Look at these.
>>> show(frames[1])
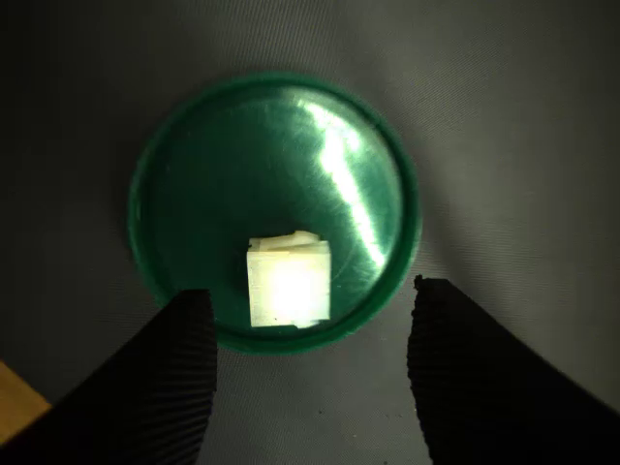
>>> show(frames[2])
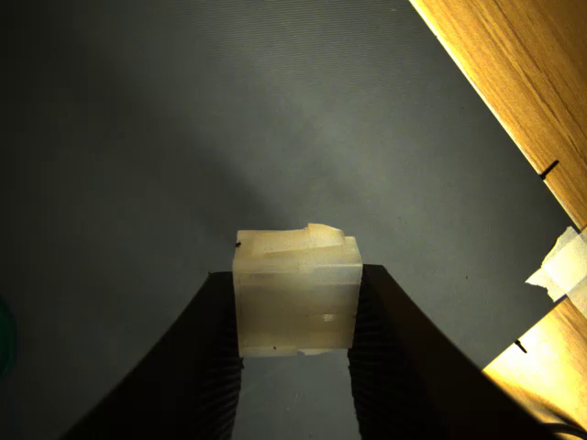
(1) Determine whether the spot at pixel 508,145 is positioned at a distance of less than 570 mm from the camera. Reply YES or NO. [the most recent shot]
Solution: YES
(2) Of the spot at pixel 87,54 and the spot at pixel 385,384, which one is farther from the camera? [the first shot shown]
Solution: the spot at pixel 385,384
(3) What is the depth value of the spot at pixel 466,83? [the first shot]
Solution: about 179 mm
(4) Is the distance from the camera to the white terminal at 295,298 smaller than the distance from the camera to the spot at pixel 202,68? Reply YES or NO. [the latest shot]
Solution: YES
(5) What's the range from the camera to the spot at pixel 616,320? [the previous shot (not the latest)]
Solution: about 213 mm
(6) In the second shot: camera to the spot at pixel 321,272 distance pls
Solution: about 117 mm
